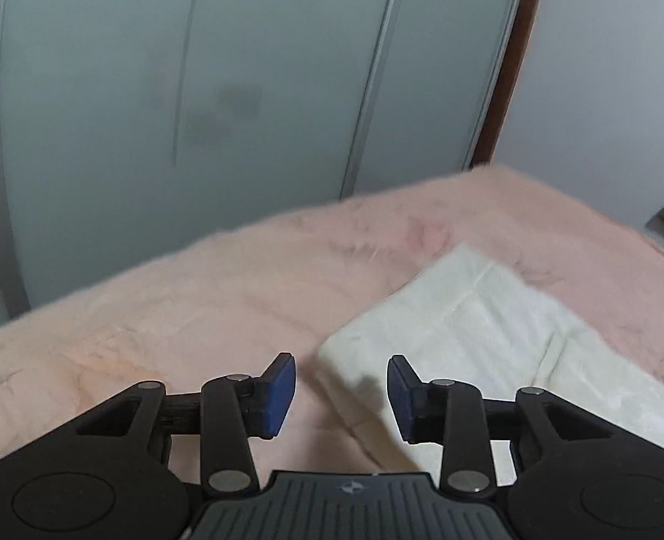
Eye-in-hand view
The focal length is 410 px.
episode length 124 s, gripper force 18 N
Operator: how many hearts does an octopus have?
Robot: three
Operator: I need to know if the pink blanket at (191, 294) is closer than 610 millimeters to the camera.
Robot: yes
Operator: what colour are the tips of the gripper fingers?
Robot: blue
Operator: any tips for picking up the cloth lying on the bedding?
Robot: pinch a raised fold, lift gently
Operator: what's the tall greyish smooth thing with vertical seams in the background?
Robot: It looks like a set of cabinet or wardrobe door panels.
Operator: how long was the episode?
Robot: 124 s
